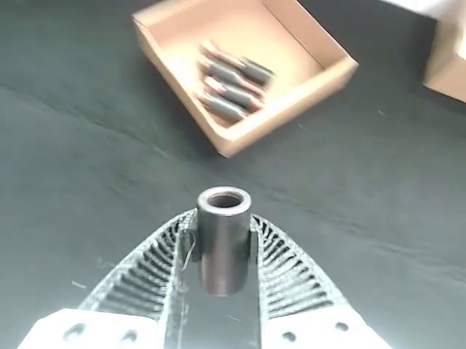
(1) Checking: how far is the sleeve @ (223, 251) from my camera right now?
Solution: around 12.1 cm
(2) How long is the sleeve @ (223, 251), as best you can tell?
Solution: around 4.4 cm
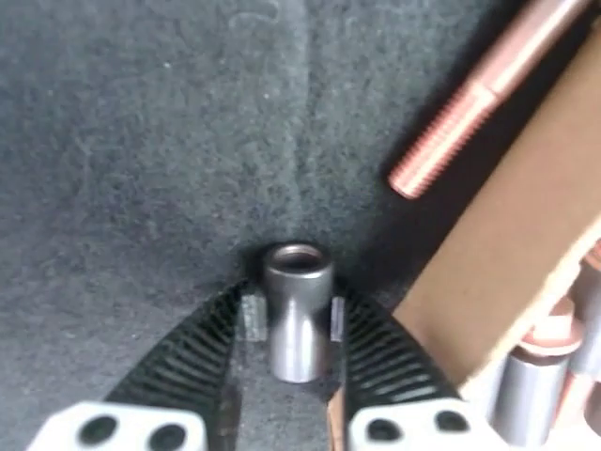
(3) Checking: how far is the short grey sleeve @ (298, 315) from my camera right now?
Solution: around 12.1 cm
(4) How long is the short grey sleeve @ (298, 315), as best you can tell?
Solution: around 4.3 cm
